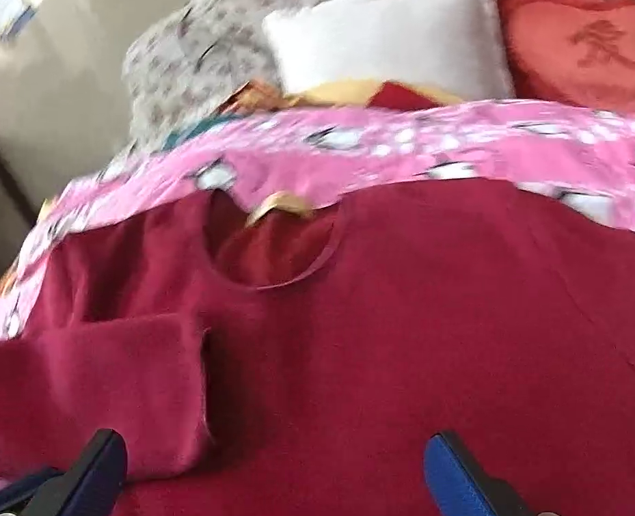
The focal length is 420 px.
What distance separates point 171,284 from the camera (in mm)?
251

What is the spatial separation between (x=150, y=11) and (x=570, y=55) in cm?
104.9

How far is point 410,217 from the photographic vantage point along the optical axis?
0.24 m

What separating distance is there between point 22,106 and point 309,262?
1586mm

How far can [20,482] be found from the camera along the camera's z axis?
158 mm

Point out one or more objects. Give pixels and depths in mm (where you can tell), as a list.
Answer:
- white pillow [389,29]: 609 mm
- pink penguin bedspread [608,159]: 275 mm
- red heart cushion [601,43]

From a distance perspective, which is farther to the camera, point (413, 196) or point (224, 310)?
point (413, 196)

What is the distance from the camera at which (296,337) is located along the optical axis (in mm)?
216

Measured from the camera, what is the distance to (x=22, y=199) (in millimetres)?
1521

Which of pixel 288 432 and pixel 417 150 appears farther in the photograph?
pixel 417 150

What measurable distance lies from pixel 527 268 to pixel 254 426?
159 millimetres

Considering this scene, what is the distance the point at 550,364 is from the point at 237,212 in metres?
0.22

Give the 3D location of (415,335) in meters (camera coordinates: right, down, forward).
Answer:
(0.048, 0.036, 0.198)

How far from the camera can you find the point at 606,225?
22.6 centimetres

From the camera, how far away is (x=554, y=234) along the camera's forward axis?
0.20 meters

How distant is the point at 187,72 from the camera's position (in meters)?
0.81

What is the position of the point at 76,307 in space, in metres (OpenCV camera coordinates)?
(-0.161, 0.030, 0.250)

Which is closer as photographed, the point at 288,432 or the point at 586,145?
the point at 288,432
